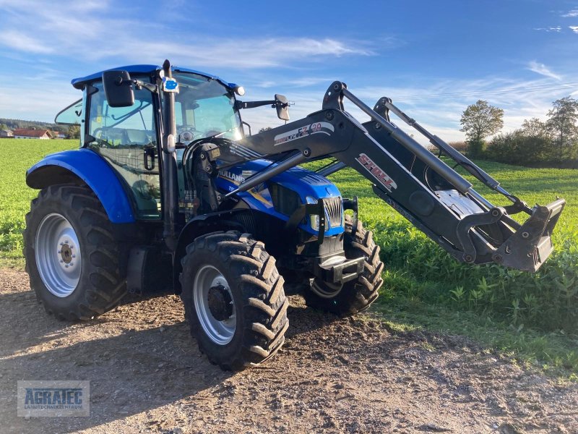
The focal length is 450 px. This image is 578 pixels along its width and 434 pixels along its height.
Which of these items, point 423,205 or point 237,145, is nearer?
point 423,205

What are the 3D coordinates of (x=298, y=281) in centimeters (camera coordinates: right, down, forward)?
(9, 61, 421)

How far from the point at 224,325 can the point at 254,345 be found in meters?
0.60

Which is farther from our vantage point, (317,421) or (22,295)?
(22,295)

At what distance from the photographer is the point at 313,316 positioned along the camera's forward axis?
4.84 m

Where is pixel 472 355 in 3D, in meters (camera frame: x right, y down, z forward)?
(1.60, 1.21, 3.89)

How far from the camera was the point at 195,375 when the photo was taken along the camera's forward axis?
3.62 meters

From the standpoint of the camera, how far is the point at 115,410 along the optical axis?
10.3ft

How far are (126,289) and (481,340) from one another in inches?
139

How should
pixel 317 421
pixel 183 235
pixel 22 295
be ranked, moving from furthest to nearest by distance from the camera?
pixel 22 295 → pixel 183 235 → pixel 317 421

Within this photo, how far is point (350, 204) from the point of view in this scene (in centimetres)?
455

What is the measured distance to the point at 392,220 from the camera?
27.0ft

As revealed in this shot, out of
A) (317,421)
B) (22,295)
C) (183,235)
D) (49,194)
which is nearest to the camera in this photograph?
(317,421)

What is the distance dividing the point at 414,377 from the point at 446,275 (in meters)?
2.54

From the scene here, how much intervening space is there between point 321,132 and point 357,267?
1.26 m

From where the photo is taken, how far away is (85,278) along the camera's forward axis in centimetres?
445

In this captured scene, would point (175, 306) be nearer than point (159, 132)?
No

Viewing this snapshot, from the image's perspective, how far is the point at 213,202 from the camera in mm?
4273

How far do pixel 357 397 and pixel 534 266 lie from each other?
5.02ft

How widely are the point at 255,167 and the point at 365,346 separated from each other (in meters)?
1.94

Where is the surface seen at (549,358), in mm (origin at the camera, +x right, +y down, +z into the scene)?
(2182, 1183, 3740)

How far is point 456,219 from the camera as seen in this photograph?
129 inches

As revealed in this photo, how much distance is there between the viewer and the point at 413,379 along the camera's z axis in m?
3.50
